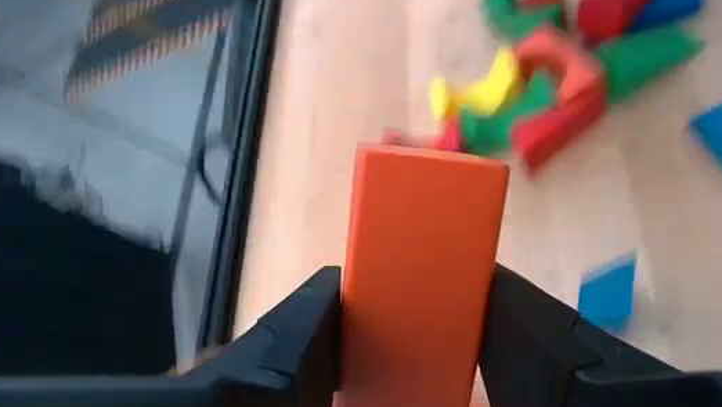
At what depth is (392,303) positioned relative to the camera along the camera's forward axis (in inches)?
3.44

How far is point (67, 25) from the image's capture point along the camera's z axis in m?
3.314

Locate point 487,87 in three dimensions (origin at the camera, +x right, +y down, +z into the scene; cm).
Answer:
(9.2, -8.4, 32.7)

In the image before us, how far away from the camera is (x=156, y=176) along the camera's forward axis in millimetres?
1959

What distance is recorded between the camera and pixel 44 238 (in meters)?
1.277

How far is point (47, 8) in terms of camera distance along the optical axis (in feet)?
12.059

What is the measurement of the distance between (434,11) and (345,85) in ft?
0.341

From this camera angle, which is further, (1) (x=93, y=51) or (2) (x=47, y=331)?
(1) (x=93, y=51)

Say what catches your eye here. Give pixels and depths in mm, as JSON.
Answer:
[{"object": "orange wooden bar block", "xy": [418, 290], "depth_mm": 87}]

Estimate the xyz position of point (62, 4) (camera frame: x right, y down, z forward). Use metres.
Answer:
(-2.368, -1.577, 3.553)

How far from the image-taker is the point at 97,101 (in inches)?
99.82

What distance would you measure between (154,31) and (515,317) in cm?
294.9

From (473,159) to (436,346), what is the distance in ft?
0.123

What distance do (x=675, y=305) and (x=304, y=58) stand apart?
15.09 inches

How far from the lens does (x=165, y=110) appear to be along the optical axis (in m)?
2.148

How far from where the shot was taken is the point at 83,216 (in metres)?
1.435

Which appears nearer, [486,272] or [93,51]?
[486,272]
